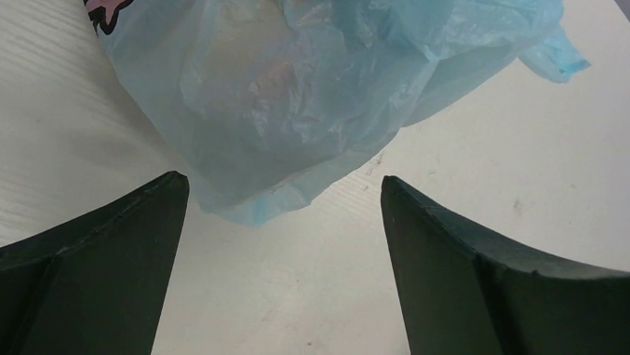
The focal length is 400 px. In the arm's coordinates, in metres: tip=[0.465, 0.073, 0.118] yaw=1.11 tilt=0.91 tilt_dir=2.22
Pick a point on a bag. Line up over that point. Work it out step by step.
Bag: pixel (301, 24)
Spot straight below the gripper: (281, 182)
Offset right in the picture ≈ 0.000 m
Offset up in the picture ≈ 0.055 m
Picture right, in the arm's axes = (cos(yaw), sin(yaw)) = (cos(1.11), sin(1.11)) = (0.445, 0.896)
Picture up, in the arm's axes = (-sin(yaw), cos(yaw)) = (-0.896, 0.445)
Move = offset right × picture right + offset up × picture up = 0.000 × (0.445, 0.896) + 0.055 × (-0.896, 0.445) = (-0.049, 0.024) m
New position = tip + move = (0.465, 0.073) + (-0.049, 0.024) = (0.416, 0.097) m
Length of the move = √((-0.049)² + 0.024²) = 0.055 m
Lined up already (within 0.02 m)? 0.055 ≥ 0.02, so no
